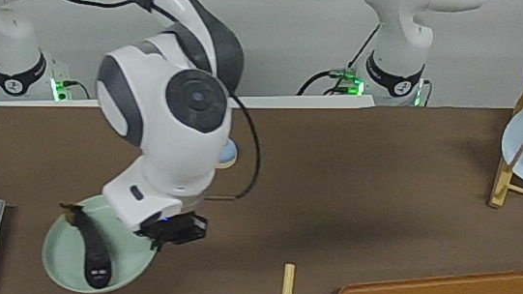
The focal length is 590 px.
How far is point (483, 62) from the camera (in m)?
1.960
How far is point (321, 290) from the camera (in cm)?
99.9
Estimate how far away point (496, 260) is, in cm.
103.6
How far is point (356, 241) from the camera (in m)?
1.059
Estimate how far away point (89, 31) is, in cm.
181.7
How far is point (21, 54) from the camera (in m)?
1.225
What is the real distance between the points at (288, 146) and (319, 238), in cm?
22.6
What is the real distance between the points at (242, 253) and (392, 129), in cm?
43.9
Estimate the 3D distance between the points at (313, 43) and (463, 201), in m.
0.947
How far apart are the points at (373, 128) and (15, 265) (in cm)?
74.8
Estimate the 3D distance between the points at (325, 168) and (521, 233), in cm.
36.9
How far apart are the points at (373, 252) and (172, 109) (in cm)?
56.3
